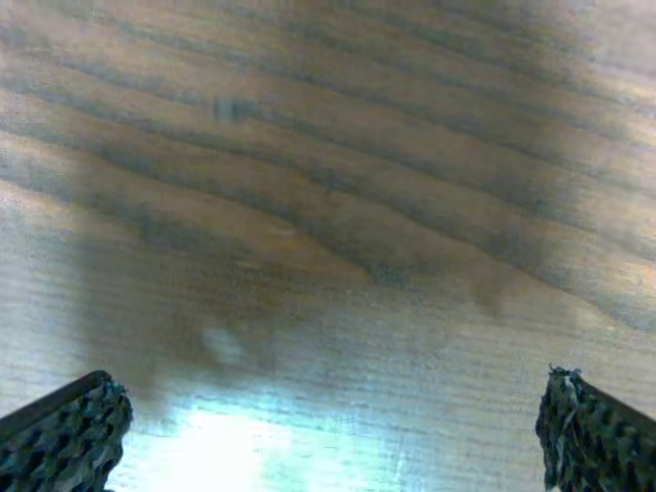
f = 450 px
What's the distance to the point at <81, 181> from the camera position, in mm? 113 millimeters
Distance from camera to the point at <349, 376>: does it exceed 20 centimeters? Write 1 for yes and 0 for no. 0
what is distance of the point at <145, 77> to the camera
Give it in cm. 11.2 centimeters
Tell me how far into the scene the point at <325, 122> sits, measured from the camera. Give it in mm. 116 millimeters
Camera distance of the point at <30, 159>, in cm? 11.2 centimeters
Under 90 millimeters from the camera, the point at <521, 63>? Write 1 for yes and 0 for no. 0
